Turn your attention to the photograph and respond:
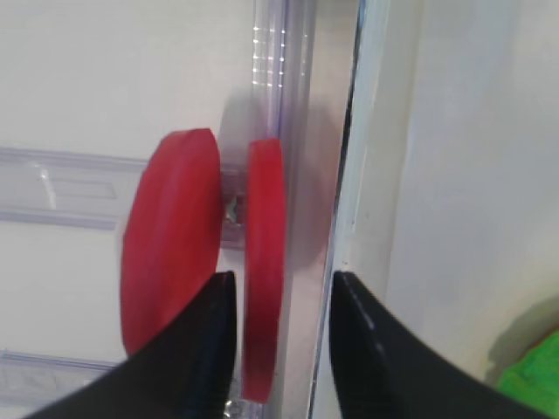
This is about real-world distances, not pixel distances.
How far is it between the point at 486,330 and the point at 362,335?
143 mm

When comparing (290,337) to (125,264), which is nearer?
(125,264)

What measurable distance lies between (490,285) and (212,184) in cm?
12.9

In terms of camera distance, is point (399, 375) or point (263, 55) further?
point (263, 55)

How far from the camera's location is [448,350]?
0.668ft

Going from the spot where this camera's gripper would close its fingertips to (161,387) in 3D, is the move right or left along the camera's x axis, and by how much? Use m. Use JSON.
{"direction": "left", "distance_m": 0.019}

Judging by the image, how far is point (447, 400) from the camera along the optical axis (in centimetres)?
6.2

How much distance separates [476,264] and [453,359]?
5.2 centimetres

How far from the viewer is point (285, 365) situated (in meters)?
0.22

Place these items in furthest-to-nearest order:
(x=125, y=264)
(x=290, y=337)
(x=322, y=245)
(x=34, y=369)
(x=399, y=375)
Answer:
(x=34, y=369), (x=290, y=337), (x=322, y=245), (x=125, y=264), (x=399, y=375)

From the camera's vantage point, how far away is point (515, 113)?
0.528ft

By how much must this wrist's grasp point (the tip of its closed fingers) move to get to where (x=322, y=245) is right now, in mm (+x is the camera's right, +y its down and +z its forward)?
(18, -3, 68)

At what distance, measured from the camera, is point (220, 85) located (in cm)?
16.7

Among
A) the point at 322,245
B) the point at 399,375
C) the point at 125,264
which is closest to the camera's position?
the point at 399,375

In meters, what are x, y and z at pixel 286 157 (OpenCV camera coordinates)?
(0.002, -0.014, 0.175)

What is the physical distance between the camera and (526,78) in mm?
156

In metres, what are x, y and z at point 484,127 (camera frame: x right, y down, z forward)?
(0.077, -0.024, 0.164)

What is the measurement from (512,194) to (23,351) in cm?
24.9

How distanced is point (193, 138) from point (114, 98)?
0.07m

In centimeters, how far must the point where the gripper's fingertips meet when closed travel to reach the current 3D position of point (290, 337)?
9.8

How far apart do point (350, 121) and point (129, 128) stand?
3.54 inches

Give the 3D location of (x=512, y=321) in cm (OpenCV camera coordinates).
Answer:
(10.4, 5.9, 19.4)

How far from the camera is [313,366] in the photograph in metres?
0.21

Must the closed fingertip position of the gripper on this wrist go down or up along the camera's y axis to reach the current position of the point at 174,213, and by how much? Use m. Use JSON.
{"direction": "up", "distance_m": 0.022}

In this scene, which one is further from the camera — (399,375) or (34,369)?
(34,369)

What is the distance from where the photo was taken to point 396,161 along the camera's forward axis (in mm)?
172

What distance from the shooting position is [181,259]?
12.0cm
